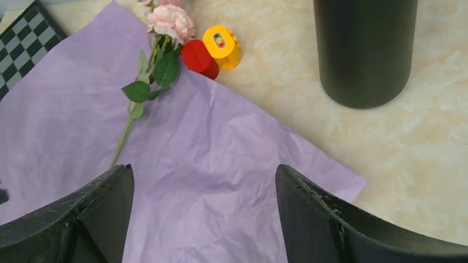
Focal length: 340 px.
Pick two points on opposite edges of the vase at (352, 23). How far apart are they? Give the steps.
Actual span ≈ 8.4 cm
Edge pixels: (316, 23), (415, 23)
Span in pixels = 415 - 316 = 99 px
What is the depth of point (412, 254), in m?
0.051
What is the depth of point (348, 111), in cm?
39.9
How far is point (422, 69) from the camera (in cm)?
38.4
